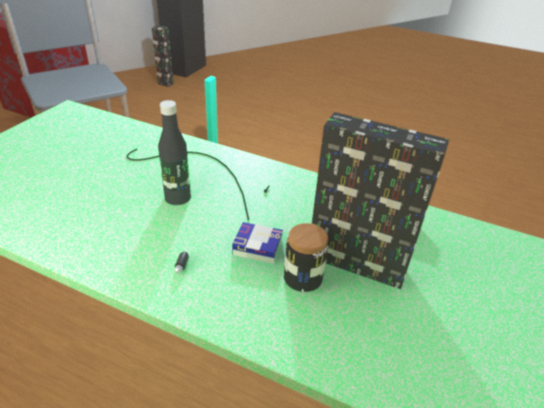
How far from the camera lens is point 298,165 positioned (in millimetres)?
2643

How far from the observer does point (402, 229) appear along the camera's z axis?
0.761m

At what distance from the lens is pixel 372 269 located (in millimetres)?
839

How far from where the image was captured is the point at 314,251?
2.490 ft

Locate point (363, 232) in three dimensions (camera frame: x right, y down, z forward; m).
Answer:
(0.162, 0.051, 0.801)

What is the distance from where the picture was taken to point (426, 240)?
0.951m

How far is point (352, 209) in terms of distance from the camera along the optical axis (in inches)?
30.82

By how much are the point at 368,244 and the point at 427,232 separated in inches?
8.99

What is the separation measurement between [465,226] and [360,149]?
0.423 metres

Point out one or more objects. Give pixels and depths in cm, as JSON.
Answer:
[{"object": "bottle", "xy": [173, 157], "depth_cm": 93.0}, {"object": "box", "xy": [374, 194], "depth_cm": 74.6}, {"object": "plug", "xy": [181, 262], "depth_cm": 84.3}]

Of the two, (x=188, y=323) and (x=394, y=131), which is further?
(x=188, y=323)

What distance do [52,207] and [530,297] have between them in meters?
0.983

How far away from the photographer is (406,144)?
0.677 metres

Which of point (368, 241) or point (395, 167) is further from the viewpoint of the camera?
point (368, 241)

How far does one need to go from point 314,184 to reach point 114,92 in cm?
155.5

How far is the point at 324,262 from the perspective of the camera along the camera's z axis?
0.793m

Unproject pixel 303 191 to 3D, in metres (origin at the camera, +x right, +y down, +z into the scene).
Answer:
(0.075, -0.029, 1.068)
